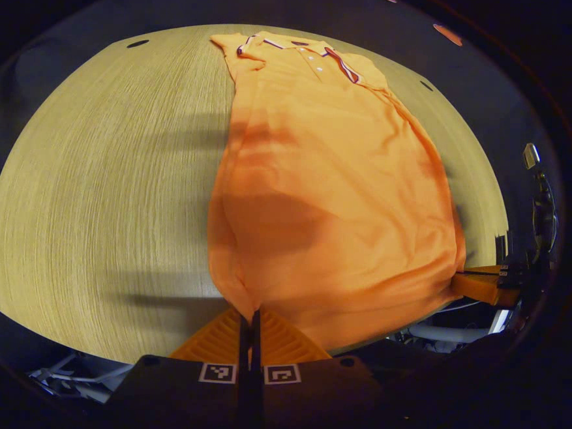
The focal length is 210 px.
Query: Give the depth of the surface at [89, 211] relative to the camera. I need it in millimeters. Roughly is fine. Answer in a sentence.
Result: It's 118 mm away.
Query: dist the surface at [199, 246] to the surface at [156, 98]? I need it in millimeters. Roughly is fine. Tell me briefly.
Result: Best guess: 203 mm.
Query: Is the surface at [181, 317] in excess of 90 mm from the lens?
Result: Yes.
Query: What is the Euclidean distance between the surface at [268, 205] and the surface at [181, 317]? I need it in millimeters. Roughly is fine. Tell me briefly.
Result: Approximately 114 mm.
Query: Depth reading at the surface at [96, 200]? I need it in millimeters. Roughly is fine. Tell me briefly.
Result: Depth: 123 mm.
